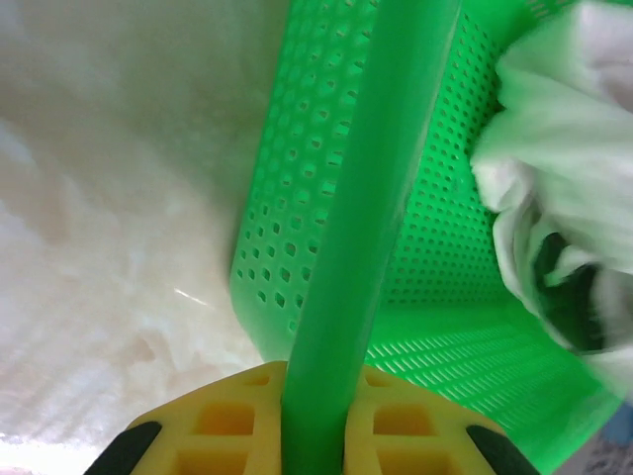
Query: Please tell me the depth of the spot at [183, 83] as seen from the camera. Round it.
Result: Looks like 13 cm.
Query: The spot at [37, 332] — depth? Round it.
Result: The depth is 12 cm.
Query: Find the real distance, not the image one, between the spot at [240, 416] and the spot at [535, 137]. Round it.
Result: It's about 21 cm.
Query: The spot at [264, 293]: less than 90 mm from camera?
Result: no
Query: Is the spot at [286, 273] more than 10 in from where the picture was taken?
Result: no
